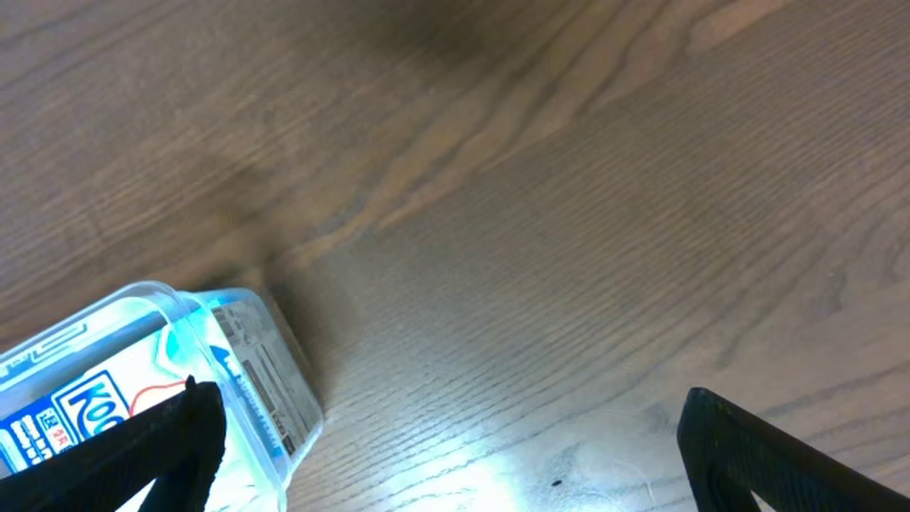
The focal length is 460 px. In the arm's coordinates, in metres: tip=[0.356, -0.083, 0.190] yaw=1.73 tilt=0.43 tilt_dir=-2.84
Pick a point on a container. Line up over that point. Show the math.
Container: at (108, 363)
Where the gripper would land: (472, 309)
Offset right in the picture ≈ -0.221 m
Offset up in the picture ≈ -0.031 m
Picture right, in the arm's axes = (cos(yaw), sin(yaw)) = (cos(1.73), sin(1.73)) = (-0.159, 0.987)
Picture up, in the arm's axes = (-sin(yaw), cos(yaw)) = (-0.987, -0.159)
Move = offset right × picture right + offset up × picture up = -0.221 × (-0.159, 0.987) + (-0.031) × (-0.987, -0.159) = (0.066, -0.213) m
New position = tip + move = (0.356, -0.083) + (0.066, -0.213) = (0.422, -0.296) m
Distance to move = √(0.066² + (-0.213)²) = 0.223 m
Already lined up (within 0.02 m)? 0.223 ≥ 0.02, so no
